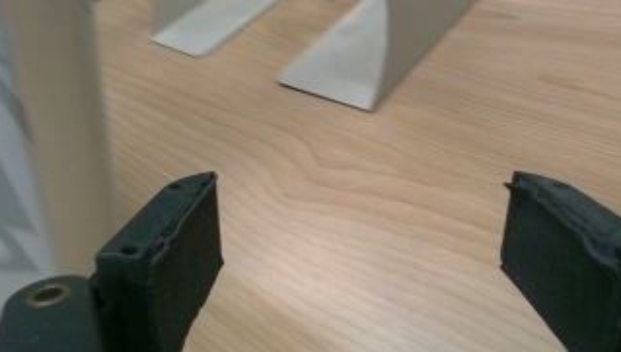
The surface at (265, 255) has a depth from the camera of 20.1 centimetres.
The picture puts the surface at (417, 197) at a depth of 19.6 centimetres.
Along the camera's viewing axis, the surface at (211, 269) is 9.2 centimetres out.
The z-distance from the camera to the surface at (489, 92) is 22.6 centimetres.
